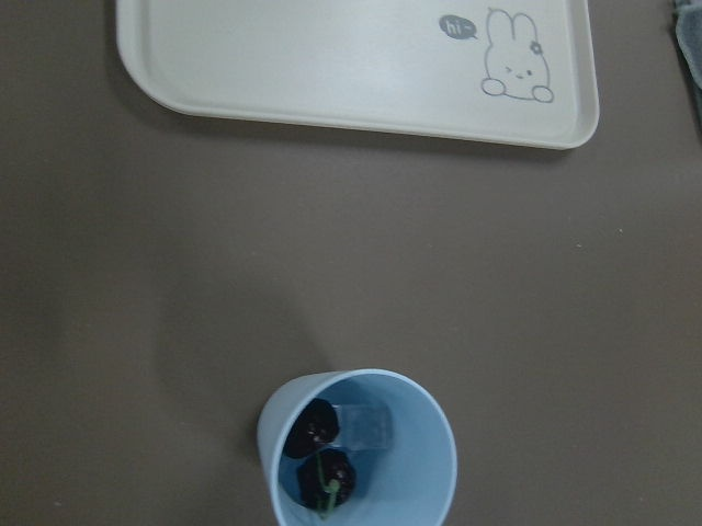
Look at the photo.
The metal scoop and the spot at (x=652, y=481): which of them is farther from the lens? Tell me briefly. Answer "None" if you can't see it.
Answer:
None
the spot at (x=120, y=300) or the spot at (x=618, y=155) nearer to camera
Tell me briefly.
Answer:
The spot at (x=120, y=300) is nearer the lens.
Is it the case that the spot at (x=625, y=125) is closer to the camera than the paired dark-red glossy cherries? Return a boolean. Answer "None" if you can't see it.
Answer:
False
